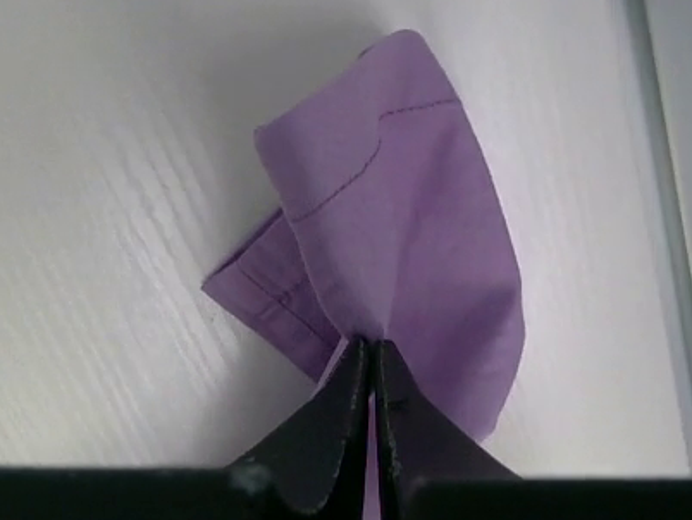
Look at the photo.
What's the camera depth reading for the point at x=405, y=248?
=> 19.8 centimeters.
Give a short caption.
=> Gripper holding purple cloth
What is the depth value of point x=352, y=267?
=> 17.1 centimeters.
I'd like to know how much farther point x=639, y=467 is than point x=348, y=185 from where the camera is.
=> 9.5 centimeters.
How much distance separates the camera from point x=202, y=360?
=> 23.0 centimeters.
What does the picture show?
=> A dark two-fingered gripper is pinching a folded piece of purple fabric with stitched hems over a pale surface.
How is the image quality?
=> Slightly soft and grainy
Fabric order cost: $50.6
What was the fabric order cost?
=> $50.6
